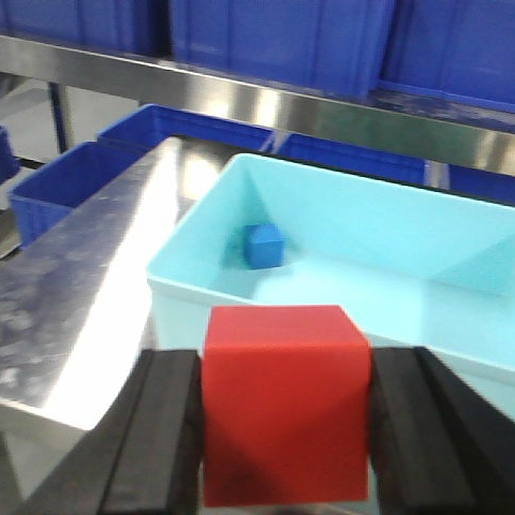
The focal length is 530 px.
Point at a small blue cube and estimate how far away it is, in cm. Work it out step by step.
Position in the image: (263, 247)
Opposite edges: (263, 223), (263, 267)
Apparent size = 267 - 223 = 44 px
Real size ≈ 4.6 cm
Distance from the camera = focal length · real size / apparent size = 530 · 4.6 / 44 = 55.4 cm
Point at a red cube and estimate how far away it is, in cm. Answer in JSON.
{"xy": [287, 367], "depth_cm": 10.5}
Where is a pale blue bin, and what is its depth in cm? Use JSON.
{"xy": [466, 278], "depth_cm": 55.9}
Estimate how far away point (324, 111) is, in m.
0.741
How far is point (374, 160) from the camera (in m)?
1.533
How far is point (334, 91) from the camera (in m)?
0.796
